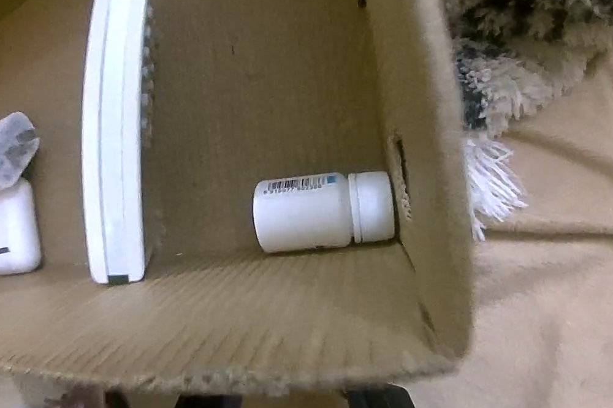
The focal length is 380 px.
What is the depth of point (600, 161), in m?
0.119
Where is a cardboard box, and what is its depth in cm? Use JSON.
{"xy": [279, 76], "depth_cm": 13.7}
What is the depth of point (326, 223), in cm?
12.5
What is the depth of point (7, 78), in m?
0.162
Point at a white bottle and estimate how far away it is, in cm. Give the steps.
Location: (303, 212)
Endpoints: (319, 174), (326, 247)
Size in the image = sqrt((326 - 319)**2 + (247 - 174)**2) = 73 px
True size ~ 2.5 cm
Depth = focal length * true size / size in the image = 380 * 2.5 / 73 = 13.0 cm
